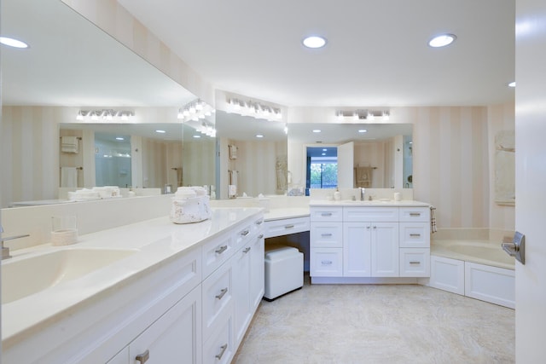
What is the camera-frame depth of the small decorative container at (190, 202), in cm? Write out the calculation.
Edges: (171, 206), (210, 206)
Actual span across the view ≈ 24.2 cm
Span in pixels = 210 - 171 = 39 px
Focal length ≈ 260 px
Distance from the camera = focal length * actual span / span in pixels = 260 * 24.2 / 39 = 161.3 cm
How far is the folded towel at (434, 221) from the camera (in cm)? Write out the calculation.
Edges: (432, 206), (434, 233)
Actual span across the view ≈ 32.0 cm
Span in pixels = sqrt((434 - 432)^2 + (233 - 206)^2) = 27 px
Distance from the camera = focal length * actual span / span in pixels = 260 * 32.0 / 27 = 308.1 cm
